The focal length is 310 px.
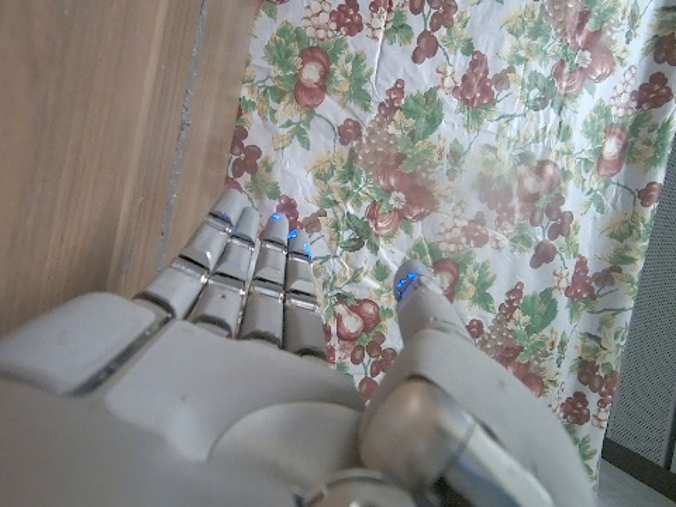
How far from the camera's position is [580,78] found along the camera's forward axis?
641 mm

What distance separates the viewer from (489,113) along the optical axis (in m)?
0.609

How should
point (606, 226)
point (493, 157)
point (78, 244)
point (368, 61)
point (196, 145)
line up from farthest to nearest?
point (606, 226) > point (493, 157) > point (368, 61) > point (196, 145) > point (78, 244)

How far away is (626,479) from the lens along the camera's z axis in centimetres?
117.5

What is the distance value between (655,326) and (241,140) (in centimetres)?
148.9

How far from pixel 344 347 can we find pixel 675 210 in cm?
132.5

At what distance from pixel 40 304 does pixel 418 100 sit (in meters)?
0.596

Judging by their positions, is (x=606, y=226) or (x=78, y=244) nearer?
(x=78, y=244)

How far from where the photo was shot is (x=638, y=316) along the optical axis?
1251 millimetres

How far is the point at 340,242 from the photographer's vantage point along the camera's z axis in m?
0.566

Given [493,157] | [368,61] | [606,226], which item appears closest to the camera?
[368,61]

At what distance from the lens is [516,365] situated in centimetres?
65.1

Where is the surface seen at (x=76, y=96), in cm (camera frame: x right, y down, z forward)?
(-11.3, -6.2, 12.7)

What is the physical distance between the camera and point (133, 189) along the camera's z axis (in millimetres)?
194

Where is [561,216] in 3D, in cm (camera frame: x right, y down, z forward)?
(41.8, -6.4, 64.8)

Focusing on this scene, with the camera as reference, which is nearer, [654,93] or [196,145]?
[196,145]

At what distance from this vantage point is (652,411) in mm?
1183

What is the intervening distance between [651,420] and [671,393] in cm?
11.0

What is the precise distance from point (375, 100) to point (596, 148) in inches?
17.27

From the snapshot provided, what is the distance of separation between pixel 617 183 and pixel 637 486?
41.98 inches

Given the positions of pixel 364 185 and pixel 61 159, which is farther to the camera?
pixel 364 185

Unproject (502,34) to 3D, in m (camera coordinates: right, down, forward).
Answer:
(0.286, -0.358, 0.605)

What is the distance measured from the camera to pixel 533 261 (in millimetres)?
644
